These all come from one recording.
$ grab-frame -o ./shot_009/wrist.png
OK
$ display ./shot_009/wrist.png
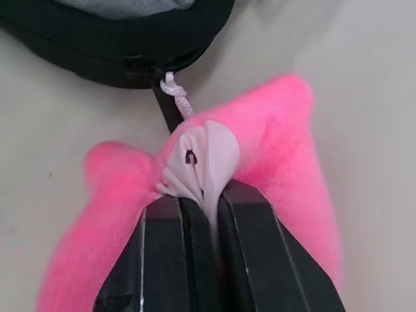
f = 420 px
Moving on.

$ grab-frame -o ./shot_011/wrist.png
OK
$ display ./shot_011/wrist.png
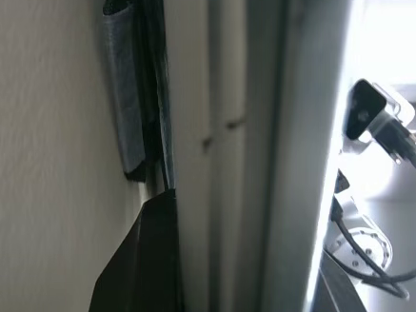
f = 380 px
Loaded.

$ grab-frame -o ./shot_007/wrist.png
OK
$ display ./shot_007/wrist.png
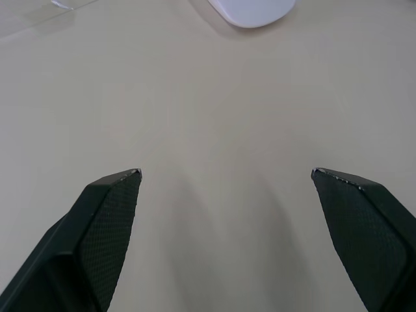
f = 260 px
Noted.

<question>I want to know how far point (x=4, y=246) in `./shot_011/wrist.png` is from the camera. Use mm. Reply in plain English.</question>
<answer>The depth is 88mm.</answer>
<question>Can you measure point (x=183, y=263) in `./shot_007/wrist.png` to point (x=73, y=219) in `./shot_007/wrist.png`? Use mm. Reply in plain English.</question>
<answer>It comes to 82mm.</answer>
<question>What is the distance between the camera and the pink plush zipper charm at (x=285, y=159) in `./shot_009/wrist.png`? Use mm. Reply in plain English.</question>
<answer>It's roughly 104mm from the lens.</answer>
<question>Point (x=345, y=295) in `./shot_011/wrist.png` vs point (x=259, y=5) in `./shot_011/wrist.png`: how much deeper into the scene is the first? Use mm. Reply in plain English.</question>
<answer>Looks like 21mm.</answer>
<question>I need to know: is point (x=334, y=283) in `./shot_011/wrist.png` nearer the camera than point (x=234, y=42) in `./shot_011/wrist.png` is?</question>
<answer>no</answer>
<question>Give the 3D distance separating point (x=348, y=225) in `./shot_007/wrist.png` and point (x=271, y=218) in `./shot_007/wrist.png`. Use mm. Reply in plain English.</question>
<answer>Estimated: 61mm.</answer>
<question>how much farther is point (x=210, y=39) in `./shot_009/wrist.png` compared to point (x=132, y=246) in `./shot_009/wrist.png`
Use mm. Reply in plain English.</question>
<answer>61mm behind.</answer>
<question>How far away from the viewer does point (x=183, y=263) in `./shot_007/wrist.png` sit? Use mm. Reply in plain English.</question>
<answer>Maybe 130mm.</answer>
